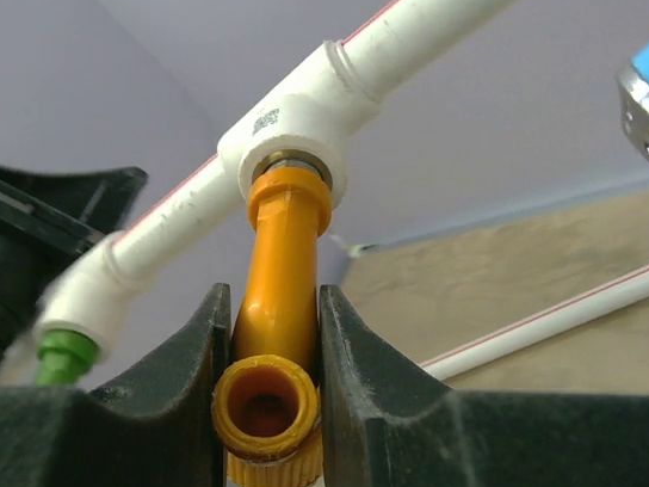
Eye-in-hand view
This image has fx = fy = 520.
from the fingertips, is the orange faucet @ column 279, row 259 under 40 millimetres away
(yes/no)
yes
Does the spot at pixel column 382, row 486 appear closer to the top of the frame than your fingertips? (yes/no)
no
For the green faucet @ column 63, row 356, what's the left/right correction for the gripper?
98 millimetres left
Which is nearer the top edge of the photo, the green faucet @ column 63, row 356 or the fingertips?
the fingertips
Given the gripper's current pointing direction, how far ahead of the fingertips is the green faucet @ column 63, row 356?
25 millimetres
